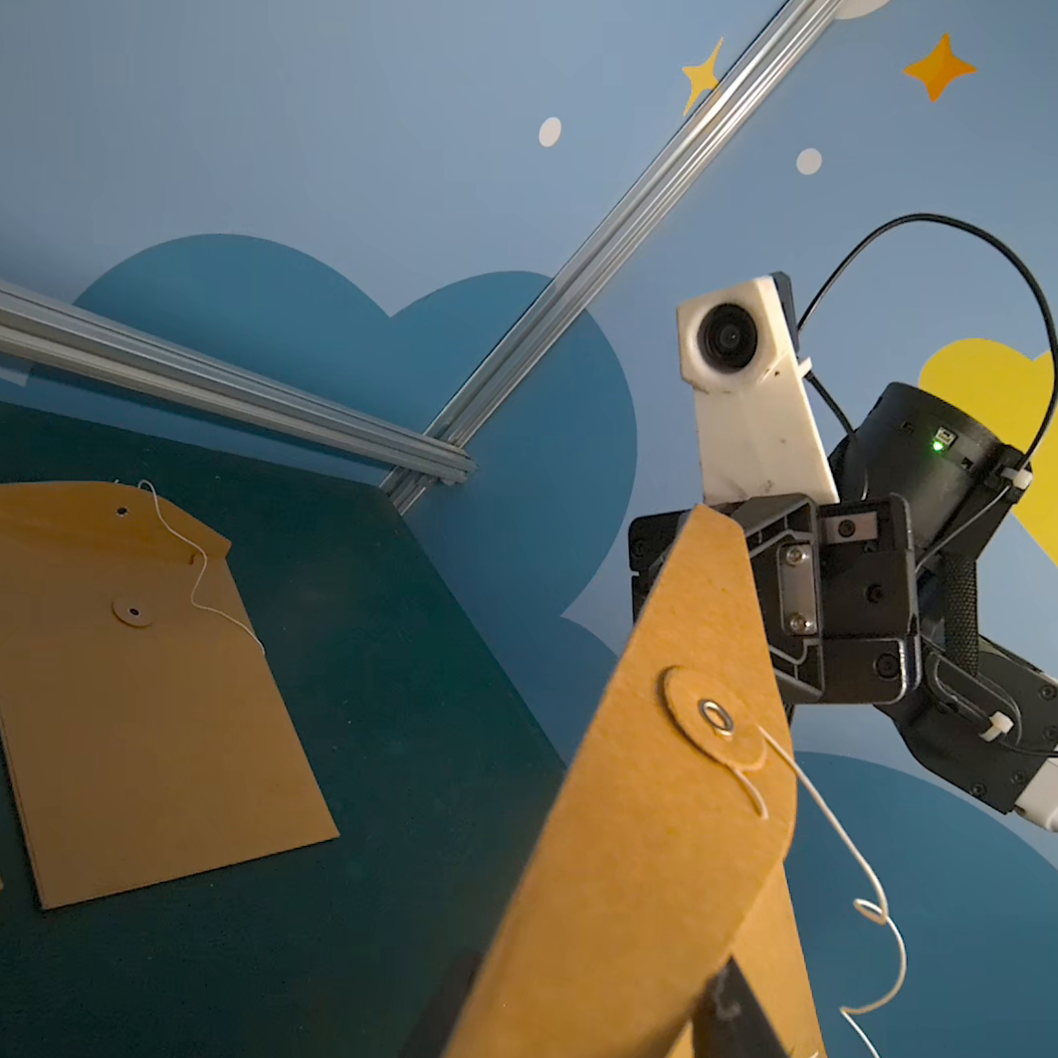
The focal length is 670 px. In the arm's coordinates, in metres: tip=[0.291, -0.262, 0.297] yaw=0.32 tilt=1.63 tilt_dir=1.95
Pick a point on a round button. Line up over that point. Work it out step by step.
Round button: pixel (715, 720)
Where the gripper would land: (591, 955)
Offset right in the picture ≈ -0.003 m
Offset up in the picture ≈ 0.020 m
Picture right, in the arm's axes = (cos(yaw), sin(yaw)) = (cos(0.32), sin(0.32)) = (0.949, 0.315)
Picture up, in the arm's axes = (-sin(yaw), cos(yaw)) = (-0.315, 0.949)
Move = offset right × picture right + offset up × picture up = -0.003 × (0.949, 0.315) + 0.020 × (-0.315, 0.949) = (-0.009, 0.018) m
New position = tip + move = (0.291, -0.262) + (-0.009, 0.018) = (0.282, -0.244) m
Distance to move = √((-0.009)² + 0.018²) = 0.02012 m
Lined up before moving (within 0.02 m)? 0.02012 ≥ 0.02, so no
